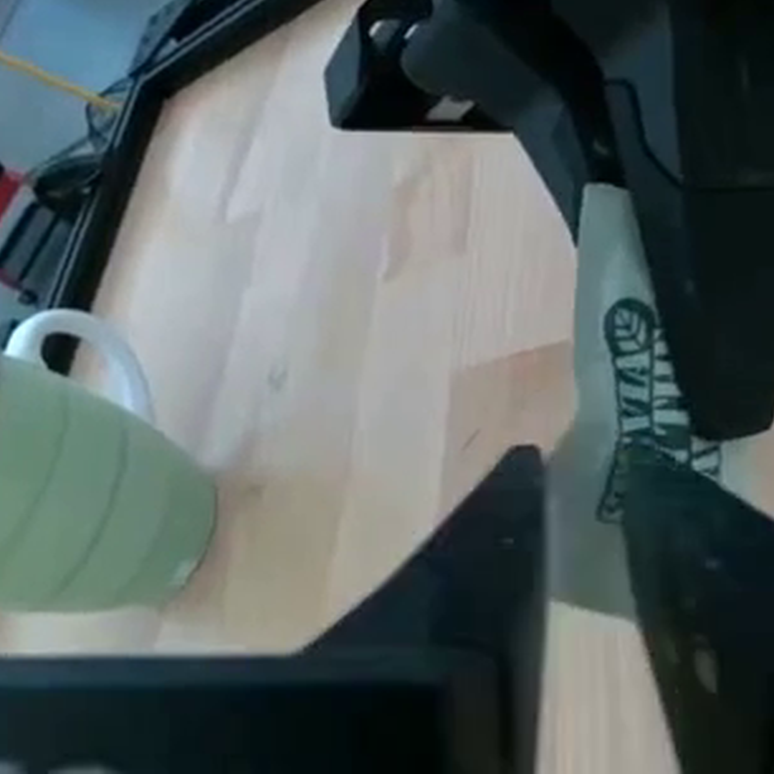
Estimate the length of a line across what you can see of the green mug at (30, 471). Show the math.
Real size ~ 11.2 cm
Endpoints: (30, 319), (30, 610)
Size in the image = 610 - 319 = 291 px
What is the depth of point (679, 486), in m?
0.090
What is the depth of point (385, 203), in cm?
36.4
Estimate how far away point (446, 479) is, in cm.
27.2
